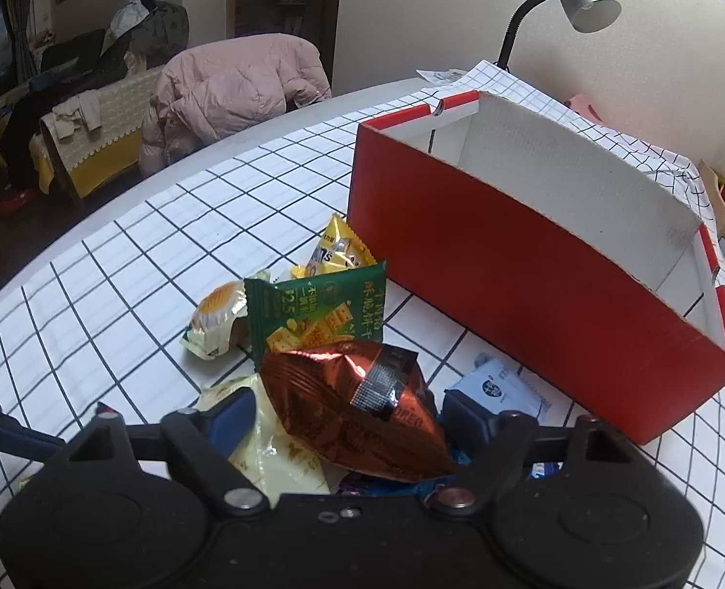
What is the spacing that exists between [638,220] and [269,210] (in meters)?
0.367

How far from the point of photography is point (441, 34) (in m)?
0.882

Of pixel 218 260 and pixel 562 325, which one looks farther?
pixel 218 260

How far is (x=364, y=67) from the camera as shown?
1.095 metres

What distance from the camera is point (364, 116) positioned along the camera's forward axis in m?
0.493

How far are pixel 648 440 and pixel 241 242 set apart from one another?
0.349 m

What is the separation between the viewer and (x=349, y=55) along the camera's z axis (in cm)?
109.1

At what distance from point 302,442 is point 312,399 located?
0.063 ft

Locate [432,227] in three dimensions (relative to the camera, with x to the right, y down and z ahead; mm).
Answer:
(42, -41, 213)

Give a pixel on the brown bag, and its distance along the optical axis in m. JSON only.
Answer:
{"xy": [354, 411], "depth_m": 0.117}

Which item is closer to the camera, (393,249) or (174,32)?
(393,249)

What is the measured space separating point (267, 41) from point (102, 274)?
98.2 centimetres

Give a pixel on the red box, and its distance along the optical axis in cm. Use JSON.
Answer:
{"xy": [529, 290], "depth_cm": 19.1}

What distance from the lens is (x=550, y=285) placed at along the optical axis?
0.179 meters

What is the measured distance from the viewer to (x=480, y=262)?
0.669 feet

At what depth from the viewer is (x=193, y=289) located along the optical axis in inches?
9.50

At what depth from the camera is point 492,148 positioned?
35.2 cm

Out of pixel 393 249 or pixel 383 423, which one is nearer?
pixel 383 423

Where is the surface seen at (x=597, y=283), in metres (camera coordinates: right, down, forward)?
(0.120, -0.007, 0.156)
